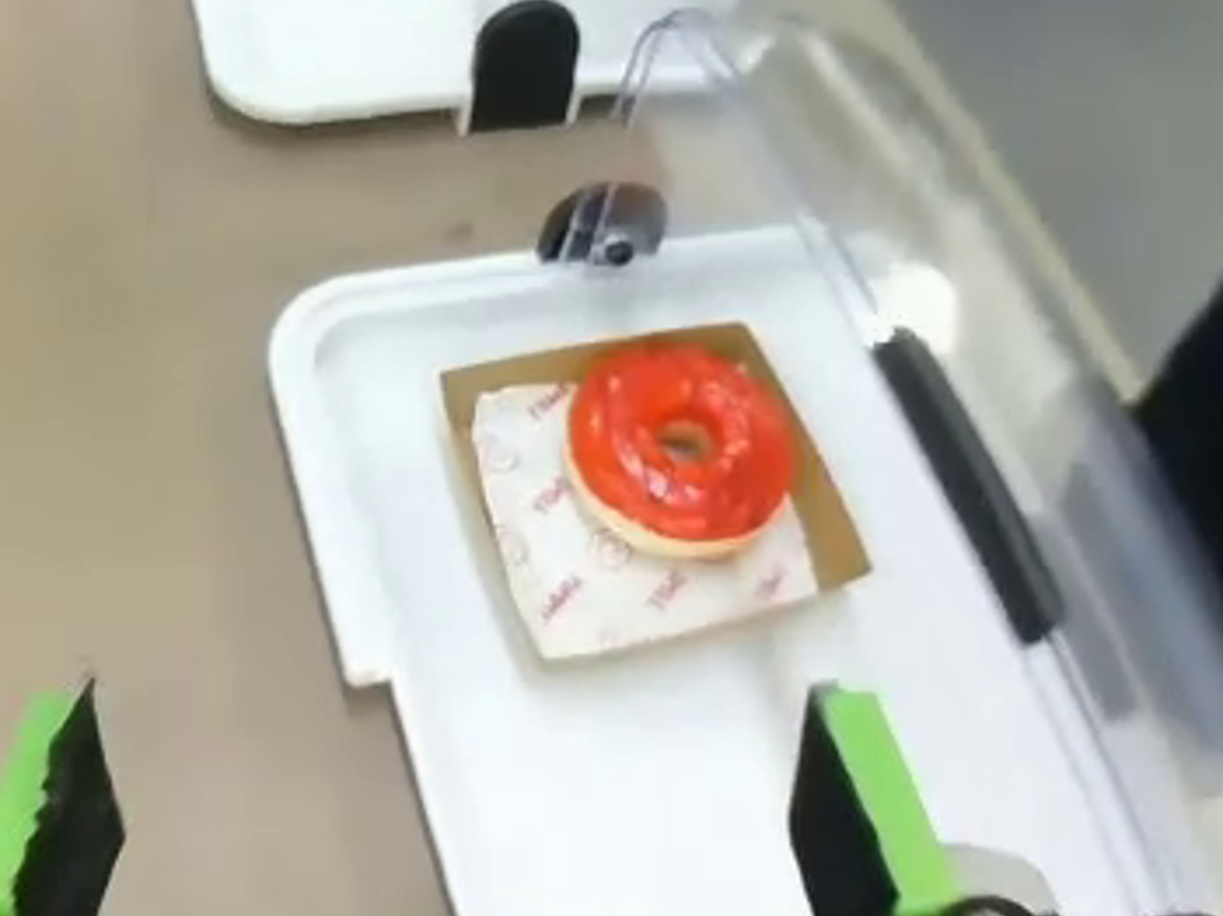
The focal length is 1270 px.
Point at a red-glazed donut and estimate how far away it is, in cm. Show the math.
Pixel: (679, 445)
Edges: (573, 398), (780, 502)
Span in pixels = √((780 - 573)² + (502 - 398)²) = 232 px
Actual span ≈ 9.2 cm
Depth = focal length · actual span / span in pixels = 1270 · 9.2 / 232 = 50.4 cm
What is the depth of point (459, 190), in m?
0.614
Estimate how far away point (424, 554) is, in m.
0.483
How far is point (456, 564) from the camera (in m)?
0.483
